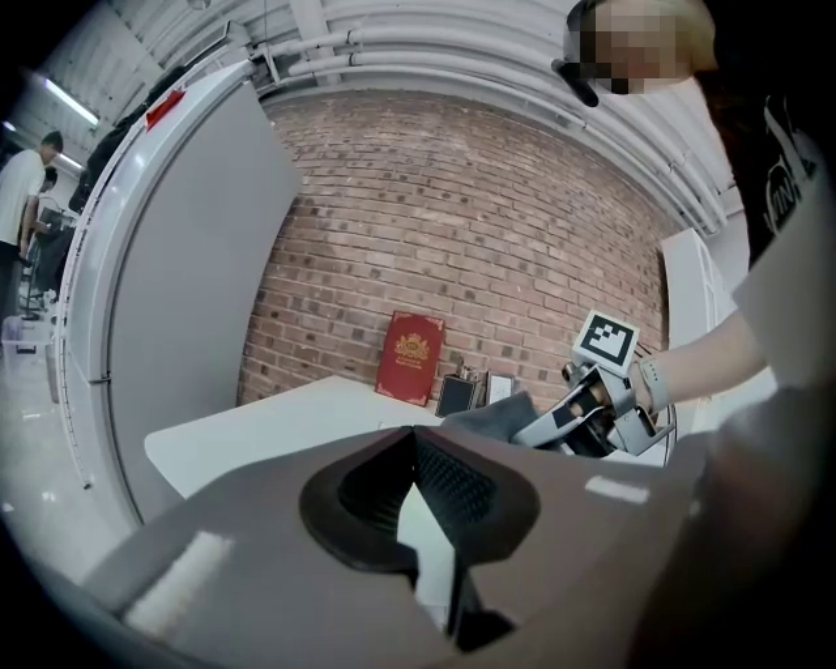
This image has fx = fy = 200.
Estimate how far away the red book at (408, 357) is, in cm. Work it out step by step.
Physical span ≈ 17.4 cm
Edges: (383, 351), (437, 364)
Apparent span = √((437 − 383)² + (364 − 351)²) = 56 px
Depth = focal length × physical span / apparent span = 200 × 17.4 / 56 = 62.1 cm
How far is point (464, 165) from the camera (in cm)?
76.9
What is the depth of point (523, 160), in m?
0.785
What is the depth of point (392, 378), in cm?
60.6
